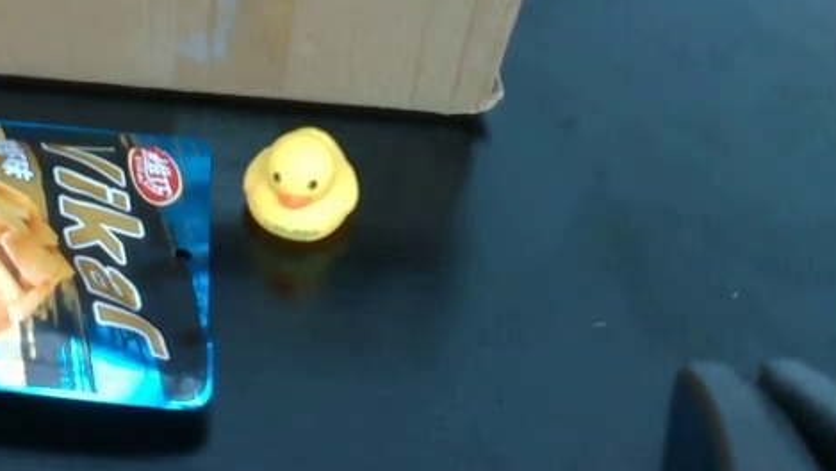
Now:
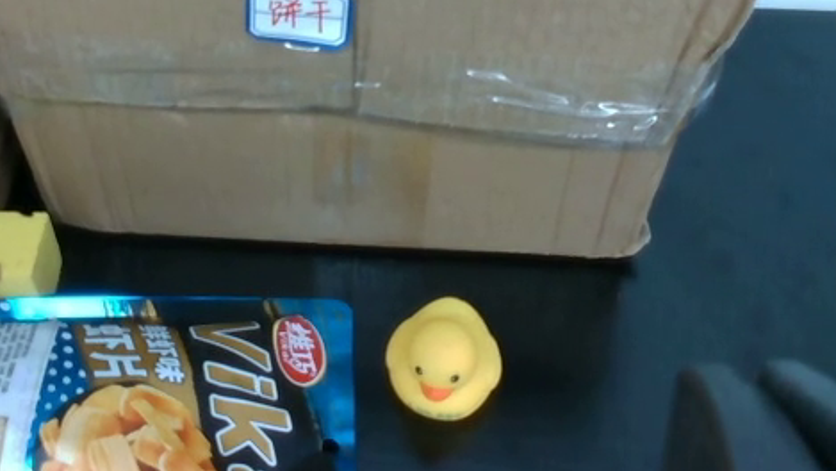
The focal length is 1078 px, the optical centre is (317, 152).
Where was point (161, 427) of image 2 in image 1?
[5, 212]
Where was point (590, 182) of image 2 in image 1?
[450, 18]
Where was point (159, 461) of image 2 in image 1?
[1, 237]
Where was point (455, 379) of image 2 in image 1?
[313, 185]
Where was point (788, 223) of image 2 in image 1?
[631, 99]
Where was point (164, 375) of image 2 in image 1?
[11, 172]
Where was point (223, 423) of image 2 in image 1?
[72, 222]
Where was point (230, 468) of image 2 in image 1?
[78, 258]
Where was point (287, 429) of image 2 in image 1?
[139, 235]
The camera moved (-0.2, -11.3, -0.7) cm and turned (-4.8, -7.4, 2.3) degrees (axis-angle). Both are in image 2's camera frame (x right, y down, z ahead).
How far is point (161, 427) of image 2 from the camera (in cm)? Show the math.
Match in image 1: (5, 212)
Lens distortion: small
Without the rotation = (5, 212) rotated by (4.8, 7.4, -2.3) degrees = (152, 130)
Parallax in y = 130 - 427 = -297 px
Pixels from centre = 130 - 152 = -22 px
Depth = (focal length · move down - pixels from centre · move ahead) / parallax = (1078 · (-11.3) - (-22) · (-0.7)) / (-297) = (-12181.4 - 15.4) / (-297) = -12196.8 / (-297) = 41.1 cm
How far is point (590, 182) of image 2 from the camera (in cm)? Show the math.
Match in image 1: (450, 18)
Lens distortion: small
Without the rotation = (450, 18) rotated by (4.8, 7.4, -2.3) degrees = (590, -88)
Parallax in y = -88 - 182 = -270 px
Pixels from centre = -88 - 152 = -240 px
Depth = (focal length · move down - pixels from centre · move ahead) / parallax = (1078 · (-11.3) - (-240) · (-0.7)) / (-270) = (-12181.4 - 168) / (-270) = -12349.4 / (-270) = 45.7 cm
